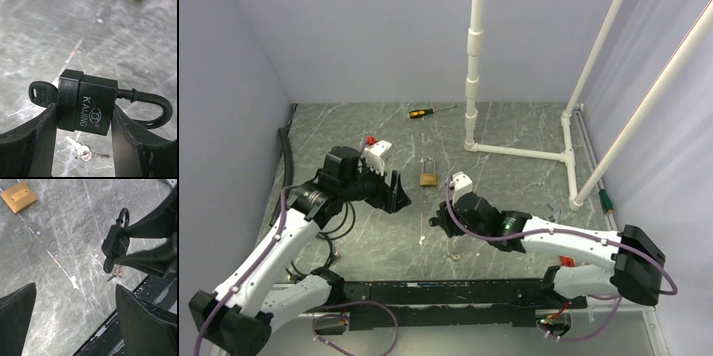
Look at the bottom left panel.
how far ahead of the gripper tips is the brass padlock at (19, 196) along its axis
About 22.7 cm.

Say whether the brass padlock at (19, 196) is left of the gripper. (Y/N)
Y

